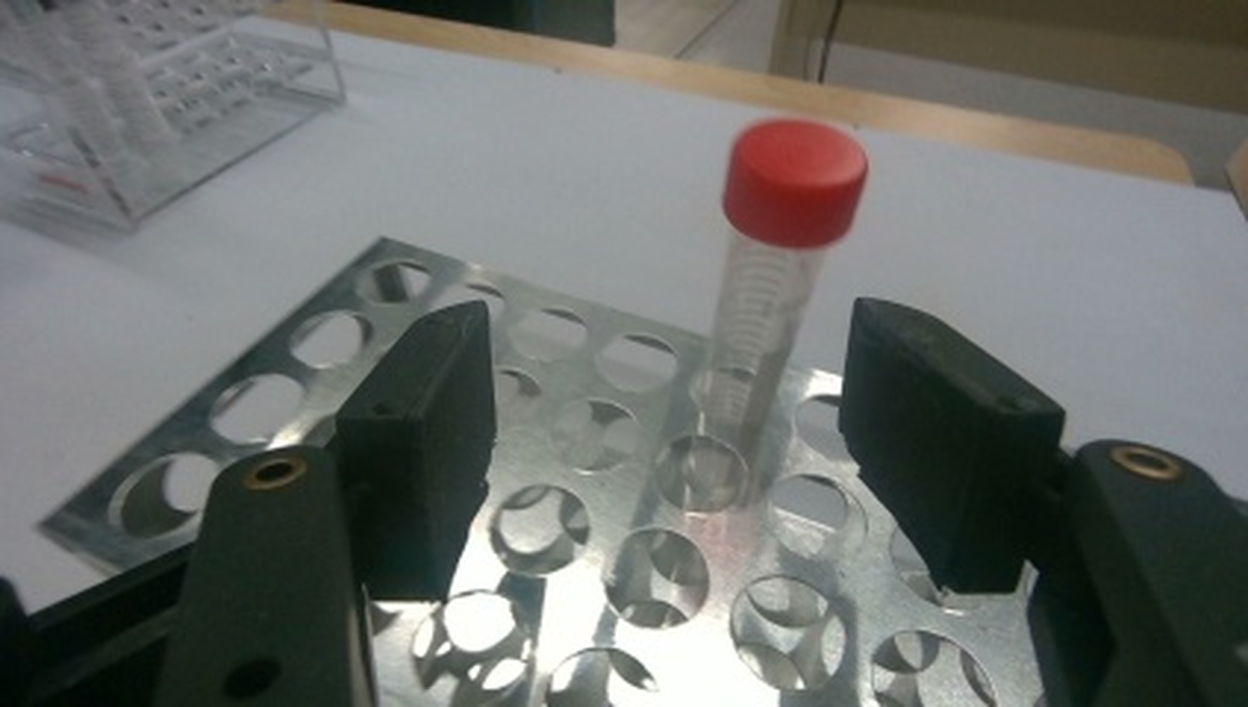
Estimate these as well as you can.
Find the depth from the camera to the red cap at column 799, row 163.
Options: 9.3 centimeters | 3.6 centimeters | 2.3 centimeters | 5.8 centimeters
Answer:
9.3 centimeters
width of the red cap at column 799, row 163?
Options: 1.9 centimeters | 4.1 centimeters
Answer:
1.9 centimeters
